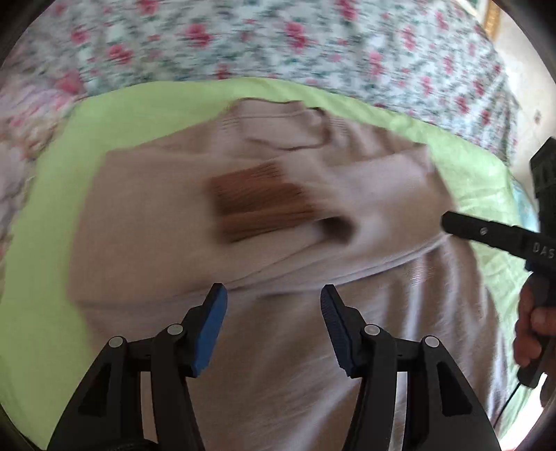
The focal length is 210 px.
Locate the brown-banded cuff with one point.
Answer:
(261,201)

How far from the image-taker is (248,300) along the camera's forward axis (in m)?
0.152

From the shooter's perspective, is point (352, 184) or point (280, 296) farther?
point (352, 184)

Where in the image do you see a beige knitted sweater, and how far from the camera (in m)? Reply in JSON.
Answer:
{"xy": [167, 215], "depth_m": 0.163}

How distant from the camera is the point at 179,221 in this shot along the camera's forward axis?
0.531 feet

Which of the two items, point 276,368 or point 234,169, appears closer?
point 276,368

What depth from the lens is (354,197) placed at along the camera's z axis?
21.3cm

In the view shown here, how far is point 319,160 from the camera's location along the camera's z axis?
0.712 feet

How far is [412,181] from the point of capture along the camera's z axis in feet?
0.869

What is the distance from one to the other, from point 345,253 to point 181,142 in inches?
7.86

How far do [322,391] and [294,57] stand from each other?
41.4 centimetres

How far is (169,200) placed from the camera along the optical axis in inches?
6.72

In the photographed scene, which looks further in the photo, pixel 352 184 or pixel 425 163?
pixel 425 163

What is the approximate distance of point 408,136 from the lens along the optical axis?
0.311 metres

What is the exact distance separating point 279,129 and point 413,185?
0.207 m

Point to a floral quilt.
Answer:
(278, 45)

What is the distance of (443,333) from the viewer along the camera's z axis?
0.568 ft

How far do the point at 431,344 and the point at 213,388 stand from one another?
135 mm

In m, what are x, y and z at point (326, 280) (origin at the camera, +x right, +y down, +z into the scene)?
(0.044, 0.040, 0.175)

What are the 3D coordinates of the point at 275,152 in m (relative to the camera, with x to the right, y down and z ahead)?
(0.000, -0.084, 0.213)

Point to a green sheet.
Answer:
(45, 243)
